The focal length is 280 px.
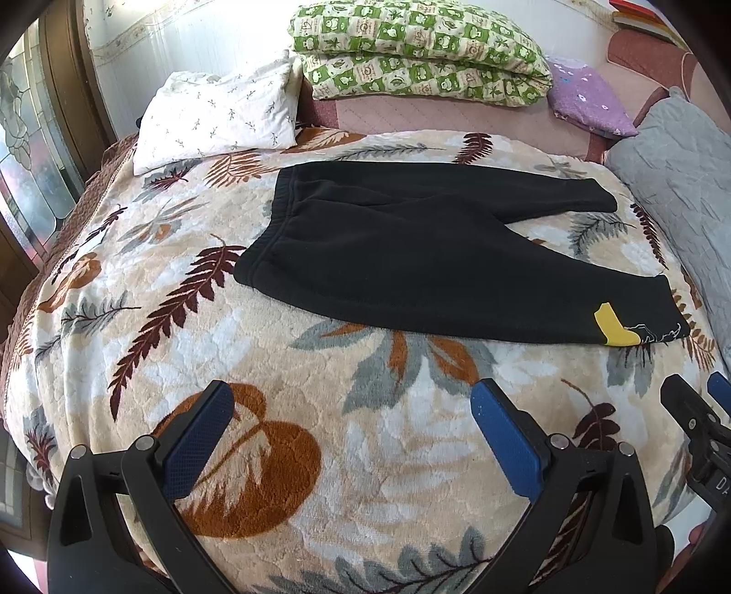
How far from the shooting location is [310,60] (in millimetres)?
409

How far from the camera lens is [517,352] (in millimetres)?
196

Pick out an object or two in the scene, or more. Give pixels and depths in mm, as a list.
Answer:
- waistband (265, 238): 270 mm
- black pants (411, 256): 244 mm

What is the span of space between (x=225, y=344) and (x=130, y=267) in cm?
21.5

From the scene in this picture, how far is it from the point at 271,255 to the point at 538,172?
0.490 meters

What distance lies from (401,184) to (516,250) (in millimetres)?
167

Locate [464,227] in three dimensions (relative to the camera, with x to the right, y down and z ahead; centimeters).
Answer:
(11.4, -7.3, 26.3)

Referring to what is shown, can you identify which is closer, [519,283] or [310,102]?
[519,283]

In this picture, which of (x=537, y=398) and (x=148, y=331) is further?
(x=148, y=331)

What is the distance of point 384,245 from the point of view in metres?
0.255

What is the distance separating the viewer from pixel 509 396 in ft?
0.568

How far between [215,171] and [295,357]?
426 mm

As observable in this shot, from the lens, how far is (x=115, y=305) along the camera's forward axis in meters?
0.242

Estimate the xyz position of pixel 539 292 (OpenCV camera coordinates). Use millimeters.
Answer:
(176, -6, 222)

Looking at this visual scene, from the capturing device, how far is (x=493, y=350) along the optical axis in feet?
0.655

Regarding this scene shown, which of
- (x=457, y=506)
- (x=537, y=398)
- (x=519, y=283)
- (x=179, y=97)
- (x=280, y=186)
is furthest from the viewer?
(x=179, y=97)

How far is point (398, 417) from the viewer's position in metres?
0.171

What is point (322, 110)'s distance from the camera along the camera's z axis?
19.91 inches
